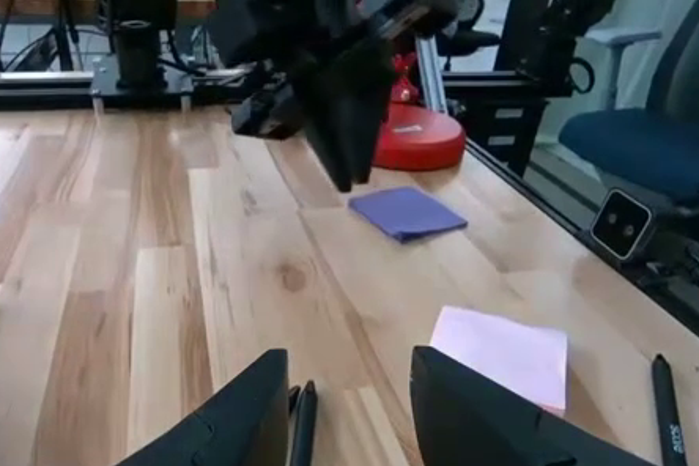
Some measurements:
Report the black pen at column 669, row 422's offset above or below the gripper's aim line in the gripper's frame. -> 0.108 m down
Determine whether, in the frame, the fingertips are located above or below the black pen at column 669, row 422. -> above
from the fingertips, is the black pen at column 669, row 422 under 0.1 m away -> nope
